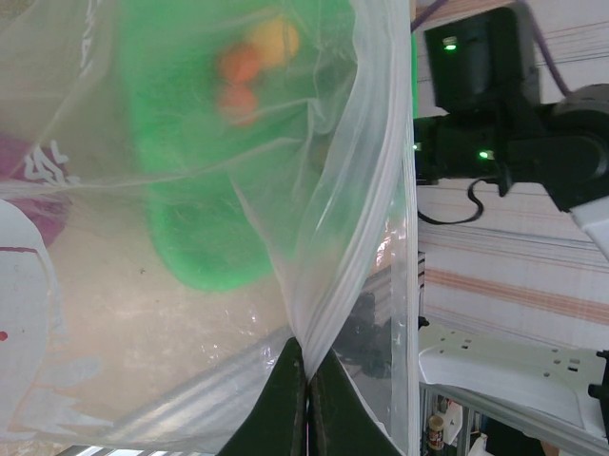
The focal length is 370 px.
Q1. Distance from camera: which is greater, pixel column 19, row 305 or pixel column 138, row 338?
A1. I think pixel column 138, row 338.

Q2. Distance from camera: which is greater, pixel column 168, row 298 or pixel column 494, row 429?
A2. I think pixel column 494, row 429.

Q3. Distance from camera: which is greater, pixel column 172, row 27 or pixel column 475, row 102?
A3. I think pixel column 172, row 27.

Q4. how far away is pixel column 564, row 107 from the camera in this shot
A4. Its depth is about 0.252 metres.

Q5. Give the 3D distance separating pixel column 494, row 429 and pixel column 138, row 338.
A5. They're about 1.316 metres apart.

